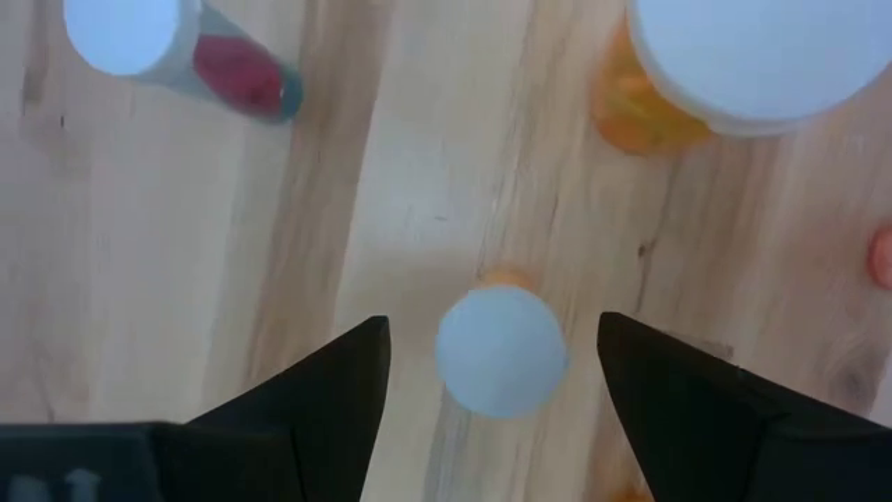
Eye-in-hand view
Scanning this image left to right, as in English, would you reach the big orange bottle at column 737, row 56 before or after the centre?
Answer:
after
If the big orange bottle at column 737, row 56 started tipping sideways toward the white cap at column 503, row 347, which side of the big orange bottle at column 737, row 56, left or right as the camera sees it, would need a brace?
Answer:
left
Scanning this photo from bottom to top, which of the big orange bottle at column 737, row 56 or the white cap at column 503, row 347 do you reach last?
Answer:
the big orange bottle
